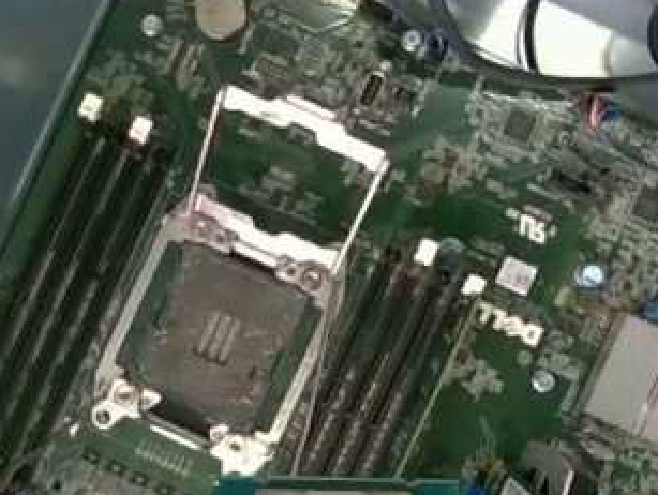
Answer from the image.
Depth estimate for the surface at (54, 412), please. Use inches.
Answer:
About 12.8 in.
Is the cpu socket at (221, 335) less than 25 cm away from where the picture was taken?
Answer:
No.
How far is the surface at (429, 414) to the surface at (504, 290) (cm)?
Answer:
Approximately 5.6 cm.
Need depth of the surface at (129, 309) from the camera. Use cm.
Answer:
Close to 32.6 cm.
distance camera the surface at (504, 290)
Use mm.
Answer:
About 333 mm from the camera.
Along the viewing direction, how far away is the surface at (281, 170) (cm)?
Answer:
It's roughly 33.1 cm from the lens.
